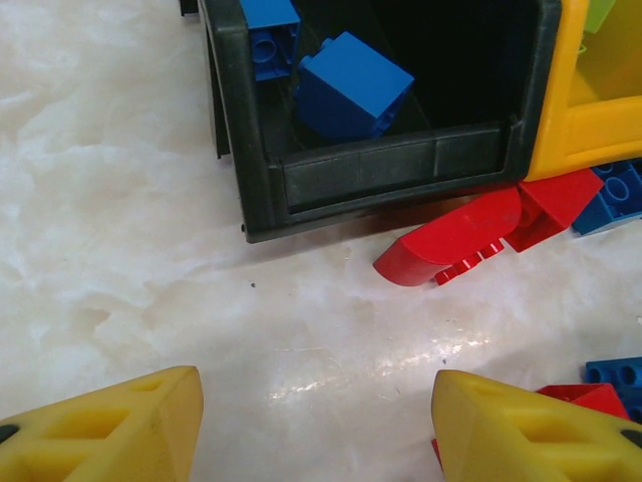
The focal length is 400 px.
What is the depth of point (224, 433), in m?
0.144
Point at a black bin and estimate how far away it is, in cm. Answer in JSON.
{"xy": [477, 55], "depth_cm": 16.5}
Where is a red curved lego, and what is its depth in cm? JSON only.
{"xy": [444, 248], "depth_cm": 15.3}
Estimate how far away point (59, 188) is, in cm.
16.5
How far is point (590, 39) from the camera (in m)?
0.235
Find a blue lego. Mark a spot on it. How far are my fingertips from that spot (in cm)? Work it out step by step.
Where the fingertips would meet: at (317, 388), depth ~ 9.4 cm
Blue lego: at (351, 92), depth ~ 16.3 cm
Forward = object depth - fingertip depth = 16.3 - 9.4 = 6.9 cm
Right of the fingertips ~ 1.5 cm
Down from the fingertips ~ -9.7 cm
Total distance = sqrt(forward**2 + right**2 + down**2) = sqrt(6.9**2 + 1.5**2 + (-9.7)**2) = 12.0 cm
